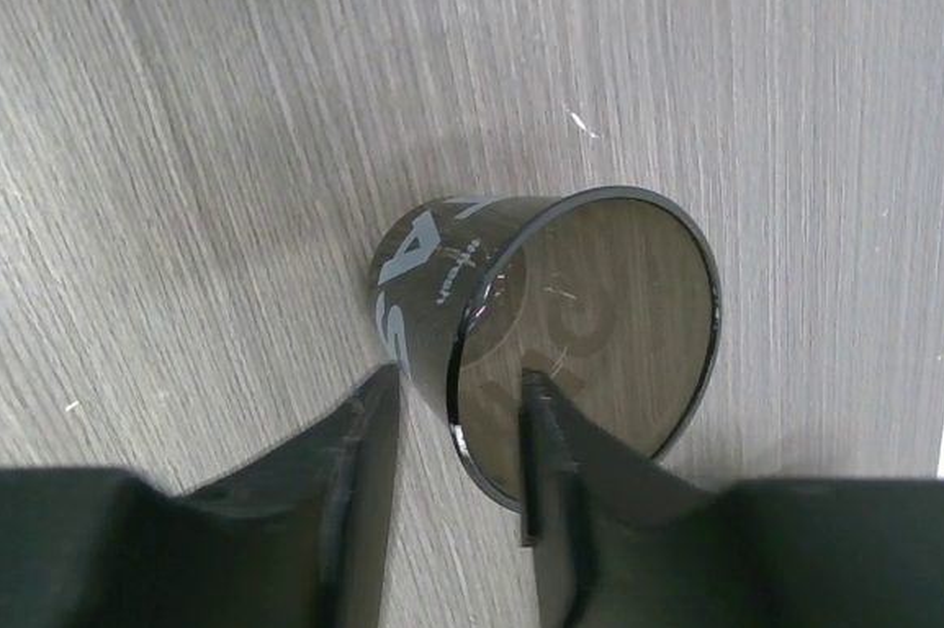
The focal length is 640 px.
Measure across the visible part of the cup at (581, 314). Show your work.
Real span ~ 8.7 cm
Endpoints: (411, 377), (714, 266)
Apparent span = sqrt((714 - 411)**2 + (377 - 266)**2) = 323 px
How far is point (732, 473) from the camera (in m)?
0.373
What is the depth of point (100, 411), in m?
0.195
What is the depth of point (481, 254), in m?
0.148
